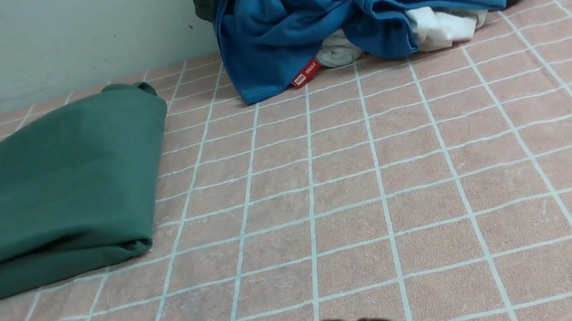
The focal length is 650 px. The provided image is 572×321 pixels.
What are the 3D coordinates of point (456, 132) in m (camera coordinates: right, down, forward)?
(0.118, -0.020, 0.445)

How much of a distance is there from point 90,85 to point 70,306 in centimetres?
39.9

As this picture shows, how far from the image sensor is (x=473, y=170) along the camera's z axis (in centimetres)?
39.8

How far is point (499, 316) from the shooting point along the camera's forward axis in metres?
0.290

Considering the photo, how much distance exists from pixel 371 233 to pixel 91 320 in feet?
0.594

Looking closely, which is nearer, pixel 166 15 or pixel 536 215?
pixel 536 215

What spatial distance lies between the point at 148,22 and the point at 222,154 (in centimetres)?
25.8

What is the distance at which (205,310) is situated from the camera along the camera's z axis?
37.5cm

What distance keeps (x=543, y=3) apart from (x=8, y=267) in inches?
19.32

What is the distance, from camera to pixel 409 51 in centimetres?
56.3

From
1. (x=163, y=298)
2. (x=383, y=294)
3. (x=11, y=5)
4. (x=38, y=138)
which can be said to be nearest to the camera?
(x=383, y=294)

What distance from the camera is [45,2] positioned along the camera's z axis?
721 millimetres

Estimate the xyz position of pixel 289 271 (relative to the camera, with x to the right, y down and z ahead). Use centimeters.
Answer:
(0.2, 6.5, 37.7)

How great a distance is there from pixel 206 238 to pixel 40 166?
0.527 ft

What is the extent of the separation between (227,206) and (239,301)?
0.109 meters

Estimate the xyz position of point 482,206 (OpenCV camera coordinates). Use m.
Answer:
(0.113, 0.026, 0.363)

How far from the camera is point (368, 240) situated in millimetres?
375

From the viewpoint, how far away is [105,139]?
50.8cm

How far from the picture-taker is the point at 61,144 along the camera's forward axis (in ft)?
1.690

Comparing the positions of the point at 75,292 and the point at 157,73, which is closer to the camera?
the point at 75,292

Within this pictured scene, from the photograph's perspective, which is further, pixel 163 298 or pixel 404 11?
pixel 404 11

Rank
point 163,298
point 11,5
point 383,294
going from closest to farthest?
point 383,294 < point 163,298 < point 11,5

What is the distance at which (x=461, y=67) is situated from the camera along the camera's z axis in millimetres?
529
